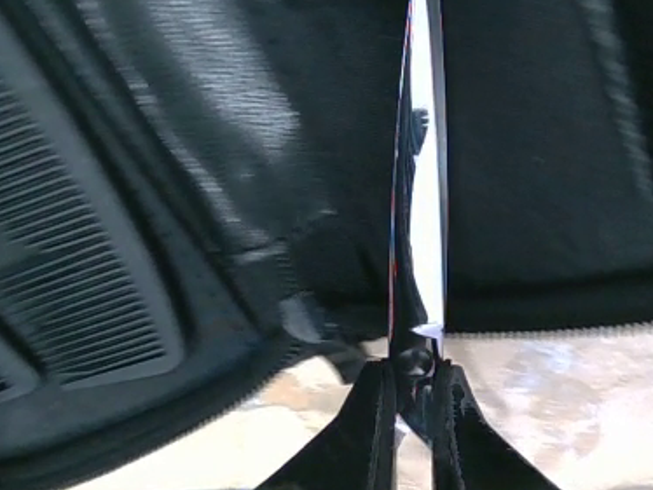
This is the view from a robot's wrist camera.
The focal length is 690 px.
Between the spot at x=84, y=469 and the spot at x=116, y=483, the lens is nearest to the spot at x=84, y=469.
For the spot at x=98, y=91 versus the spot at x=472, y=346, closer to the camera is the spot at x=98, y=91.
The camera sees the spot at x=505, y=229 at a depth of 134 millimetres.
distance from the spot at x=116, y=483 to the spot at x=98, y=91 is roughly 140 millimetres
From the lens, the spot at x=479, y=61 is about 114 millimetres away.
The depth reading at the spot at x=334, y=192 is 134 millimetres.
